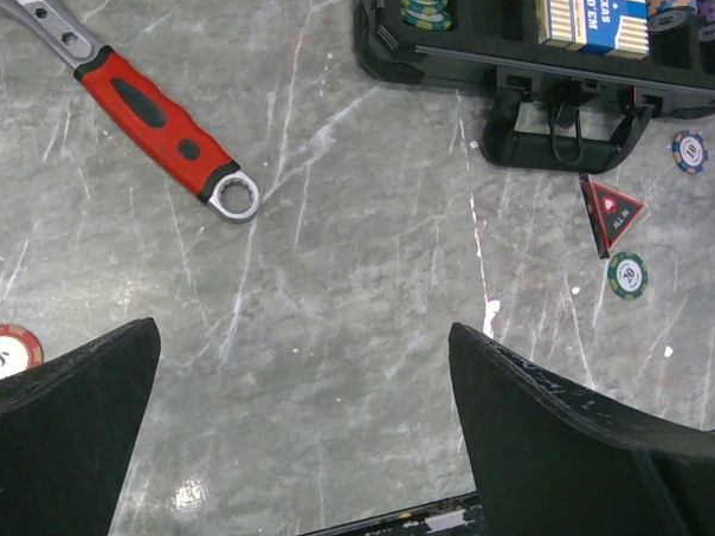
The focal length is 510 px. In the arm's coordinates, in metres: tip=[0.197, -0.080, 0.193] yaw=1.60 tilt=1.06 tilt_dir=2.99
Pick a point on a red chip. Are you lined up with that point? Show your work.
Red chip: pixel (4, 355)
Going straight down, the gripper lands at: (223, 340)
Gap right in the picture: about -0.122 m
Gap up in the picture: about -0.009 m
Picture right, in the arm's axes = (cos(yaw), sin(yaw)) = (cos(1.60), sin(1.60)) = (-0.029, 1.000)
Picture up, in the arm's axes = (-sin(yaw), cos(yaw)) = (-1.000, -0.029)
Move = gap right * picture right + gap up * picture up = -0.122 * (-0.029, 1.000) + (-0.009) * (-1.000, -0.029) = (0.013, -0.122) m
Target = tip + move = (0.197, -0.080) + (0.013, -0.122) = (0.210, -0.202) m
Length of the move = sqrt(0.013^2 + (-0.122)^2) = 0.123 m
Lined up (within 0.02 m)? 0.123 >= 0.02, so no
